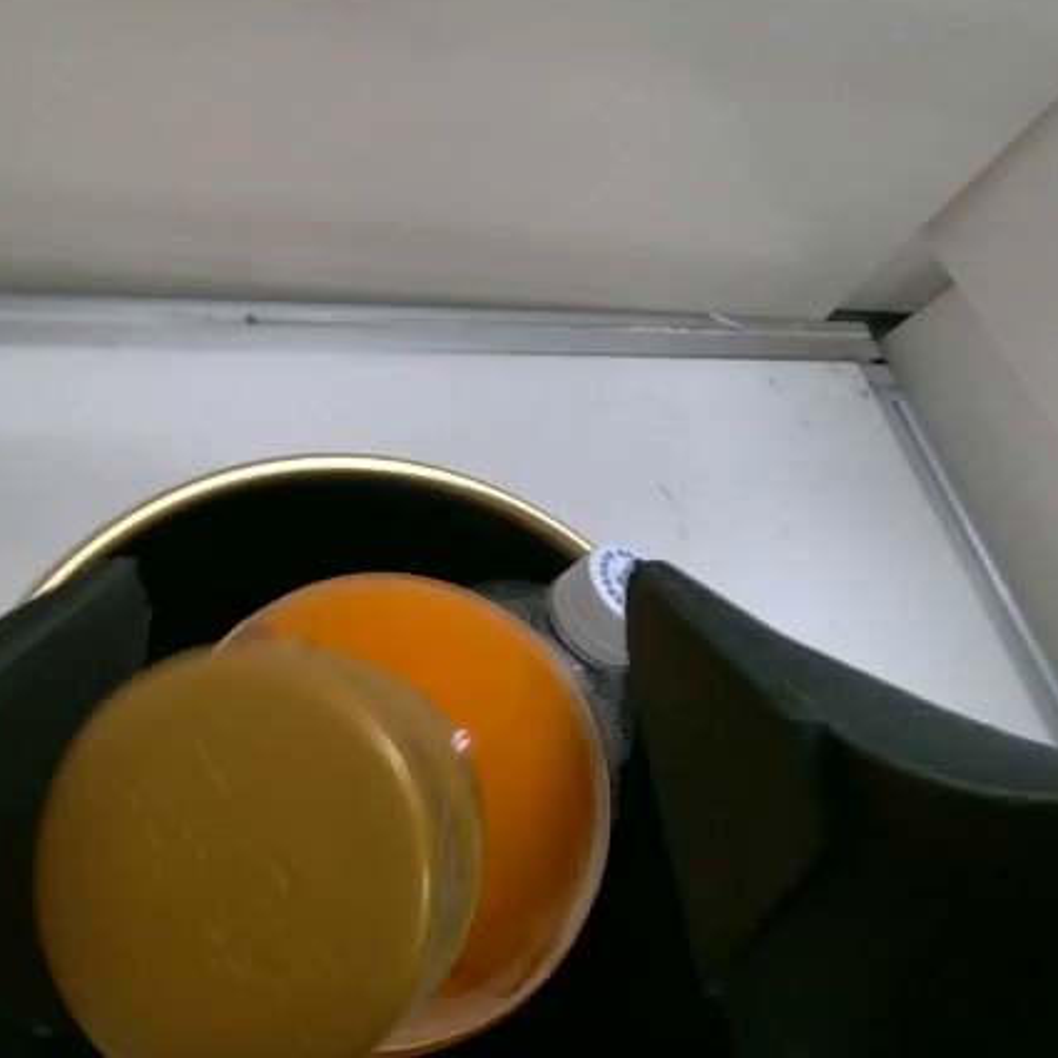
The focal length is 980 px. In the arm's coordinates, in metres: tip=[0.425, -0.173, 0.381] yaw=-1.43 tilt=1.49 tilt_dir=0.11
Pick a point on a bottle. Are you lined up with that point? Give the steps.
Bottle: pixel (578, 611)
Where the gripper would land, going straight down: (121, 942)
Error right in the image ≈ 0.081 m
Error up in the image ≈ 0.045 m
Image right, in the arm's axes = (cos(yaw), sin(yaw)) = (cos(-1.43), sin(-1.43)) = (0.140, -0.990)
Image up, in the arm's axes = (-sin(yaw), cos(yaw)) = (0.990, 0.140)
Move = error right · image right + error up · image up = 0.081 · (0.140, -0.990) + 0.045 · (0.990, 0.140) = (0.056, -0.074) m
Goal = tip + move = (0.425, -0.173) + (0.056, -0.074) = (0.481, -0.247) m
Length of the move = √(0.056² + (-0.074)²) = 0.093 m
Lined up (within 0.02 m)? 0.093 ≥ 0.02, so no
